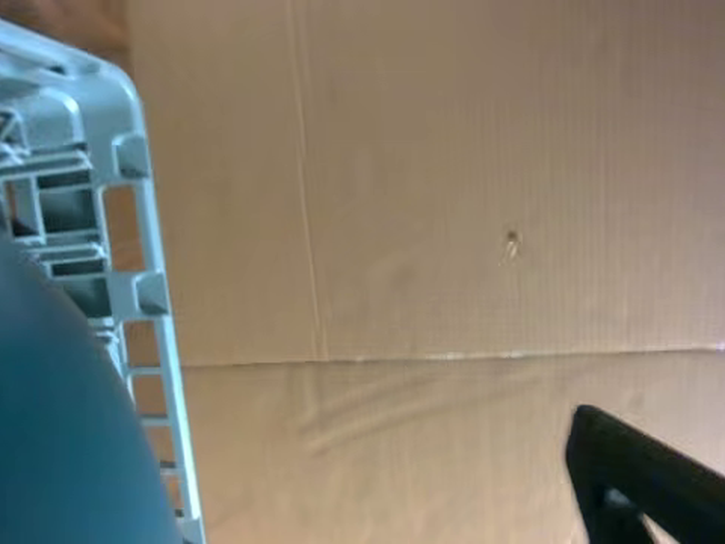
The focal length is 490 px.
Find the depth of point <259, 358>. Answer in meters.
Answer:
Roughly 0.524 m.
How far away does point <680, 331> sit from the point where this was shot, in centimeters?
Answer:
Roughly 45.9 cm.
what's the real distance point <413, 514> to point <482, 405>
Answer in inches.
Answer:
Roughly 5.9 in.
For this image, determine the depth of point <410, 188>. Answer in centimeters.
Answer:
Roughly 46.8 cm.
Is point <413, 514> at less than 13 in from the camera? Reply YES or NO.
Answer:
NO.
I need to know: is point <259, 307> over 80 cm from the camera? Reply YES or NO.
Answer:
NO.
